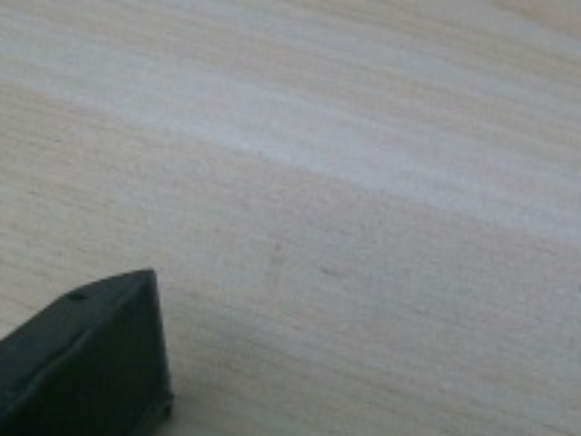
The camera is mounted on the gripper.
[request] Estimate the true distance between point (274, 18) and point (100, 56). Roughly is fine.
[reply] about 37 mm
[request] Estimate the true distance between point (103, 152) and point (402, 248). Roughly is fine.
[reply] about 60 mm
[request] Estimate the true distance between point (233, 1) and point (181, 396). Roughly is fine.
[reply] about 87 mm
